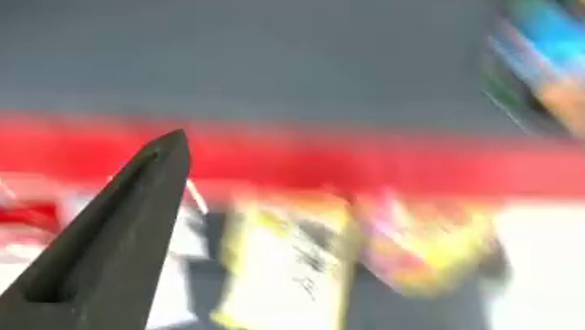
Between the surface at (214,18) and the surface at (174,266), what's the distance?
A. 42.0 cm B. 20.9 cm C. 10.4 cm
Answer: A.
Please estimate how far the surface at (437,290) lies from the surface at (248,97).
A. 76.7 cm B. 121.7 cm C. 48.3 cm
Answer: C.
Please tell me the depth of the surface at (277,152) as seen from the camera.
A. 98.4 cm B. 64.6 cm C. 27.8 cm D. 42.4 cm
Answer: C.
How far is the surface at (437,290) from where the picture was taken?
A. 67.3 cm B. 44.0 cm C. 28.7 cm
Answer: A.
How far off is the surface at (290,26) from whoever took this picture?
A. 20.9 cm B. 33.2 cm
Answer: B.
